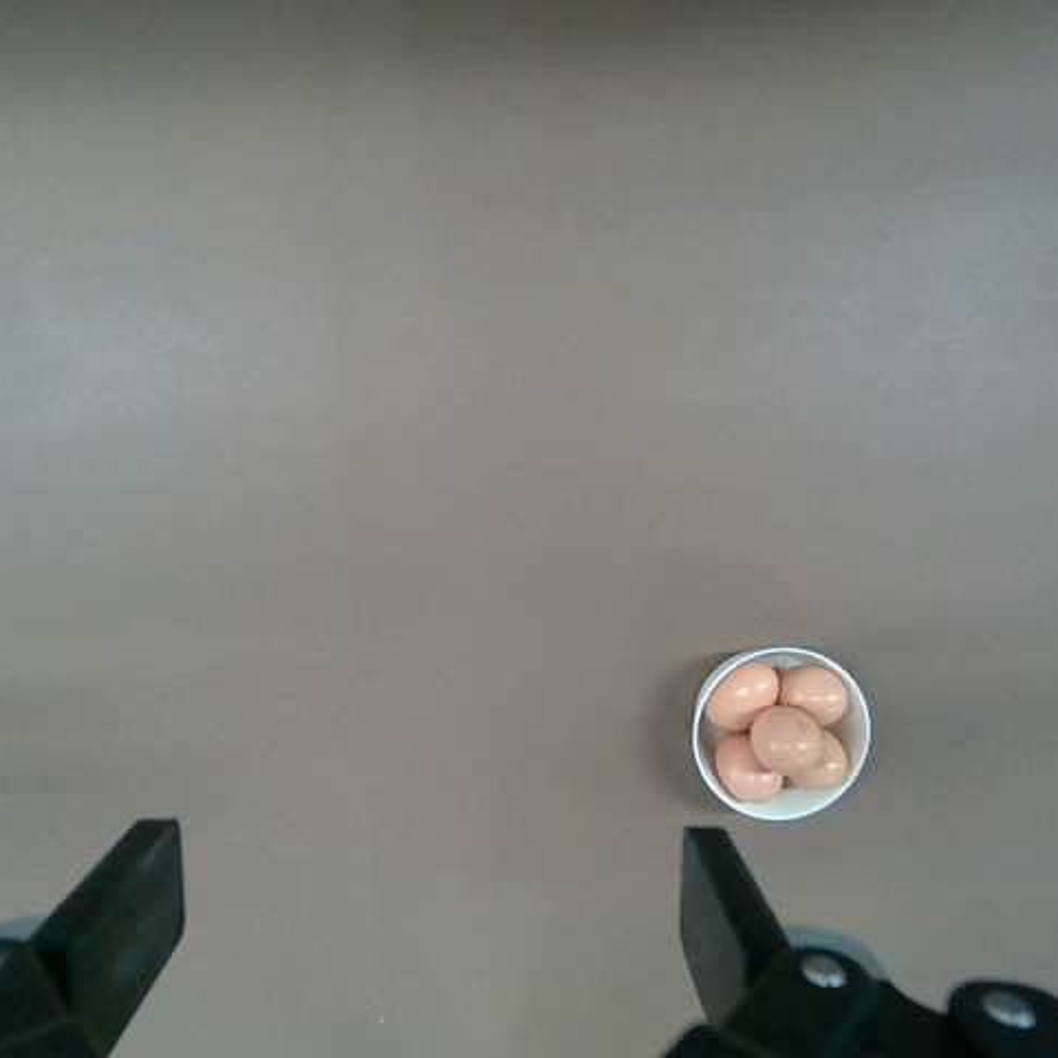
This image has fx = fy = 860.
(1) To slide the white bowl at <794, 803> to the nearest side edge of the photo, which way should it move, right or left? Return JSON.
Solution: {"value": "right"}
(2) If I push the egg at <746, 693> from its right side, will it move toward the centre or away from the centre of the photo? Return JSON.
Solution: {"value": "toward the centre"}
